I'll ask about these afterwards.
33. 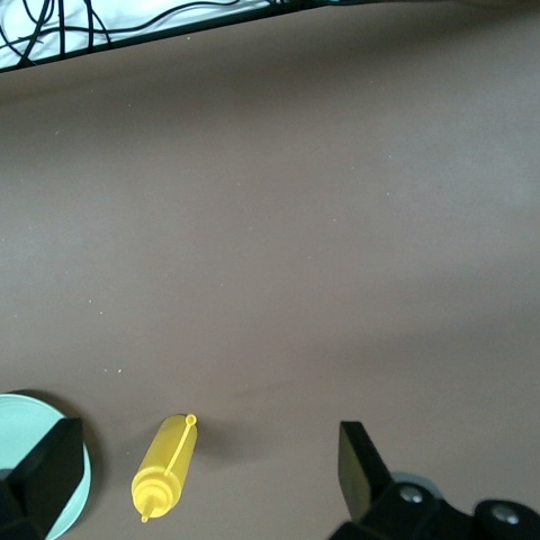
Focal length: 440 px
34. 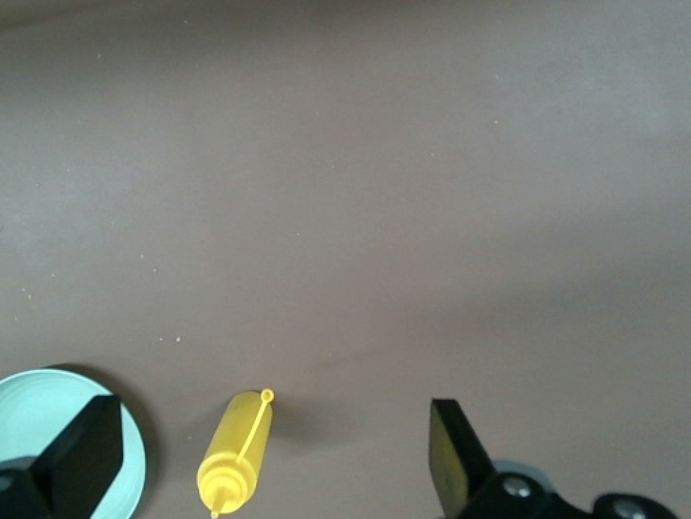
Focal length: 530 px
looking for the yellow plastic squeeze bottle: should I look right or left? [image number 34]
Left

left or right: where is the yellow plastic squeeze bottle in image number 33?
Left

